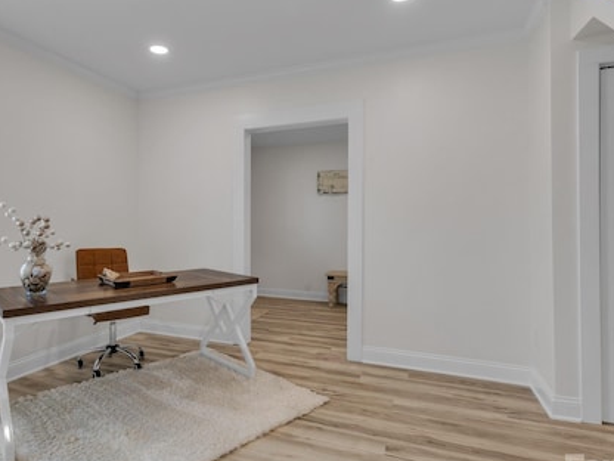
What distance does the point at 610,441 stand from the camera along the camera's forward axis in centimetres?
241

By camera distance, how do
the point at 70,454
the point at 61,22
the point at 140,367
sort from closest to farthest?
the point at 70,454 < the point at 61,22 < the point at 140,367

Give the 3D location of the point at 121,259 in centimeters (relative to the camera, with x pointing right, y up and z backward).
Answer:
(-170, -26, -338)

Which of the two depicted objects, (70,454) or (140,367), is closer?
(70,454)

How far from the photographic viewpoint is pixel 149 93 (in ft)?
12.9

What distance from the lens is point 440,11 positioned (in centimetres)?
276

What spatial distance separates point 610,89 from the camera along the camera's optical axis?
257 centimetres

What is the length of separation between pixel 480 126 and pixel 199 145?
2.43 m

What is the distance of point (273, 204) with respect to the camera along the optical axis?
6578 mm

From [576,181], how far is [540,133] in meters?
0.42

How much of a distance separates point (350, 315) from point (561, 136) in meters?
1.90

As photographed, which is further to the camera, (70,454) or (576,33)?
(576,33)

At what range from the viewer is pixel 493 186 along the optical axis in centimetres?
318

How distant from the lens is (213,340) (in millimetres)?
3825

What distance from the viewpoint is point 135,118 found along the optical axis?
397cm

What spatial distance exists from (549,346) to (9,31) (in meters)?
4.23

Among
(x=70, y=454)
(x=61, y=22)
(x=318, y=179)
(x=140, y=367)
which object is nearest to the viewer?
(x=70, y=454)

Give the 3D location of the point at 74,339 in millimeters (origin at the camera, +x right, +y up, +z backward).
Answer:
(-2048, -954, -3206)

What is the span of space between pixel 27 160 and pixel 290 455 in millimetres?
2765

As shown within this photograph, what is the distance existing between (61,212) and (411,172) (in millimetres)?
2905

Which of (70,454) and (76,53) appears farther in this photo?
(76,53)

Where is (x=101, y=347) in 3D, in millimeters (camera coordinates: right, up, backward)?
(-1937, -1099, -3458)

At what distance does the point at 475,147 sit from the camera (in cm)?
320
